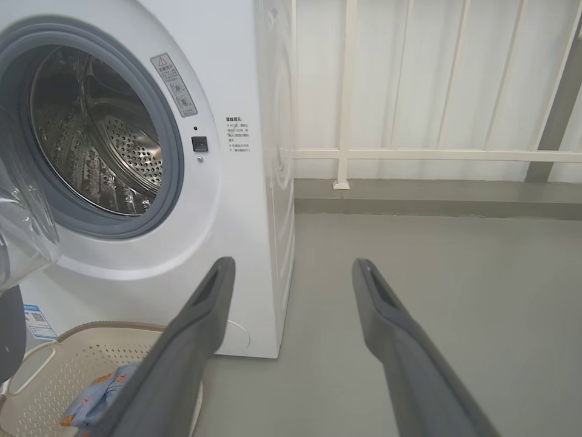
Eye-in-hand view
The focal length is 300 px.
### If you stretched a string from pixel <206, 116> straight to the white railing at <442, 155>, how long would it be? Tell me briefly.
Straight line: 999 mm.

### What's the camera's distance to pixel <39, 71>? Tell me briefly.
Around 458 mm.

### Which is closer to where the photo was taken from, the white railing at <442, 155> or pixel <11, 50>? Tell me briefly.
Going with pixel <11, 50>.

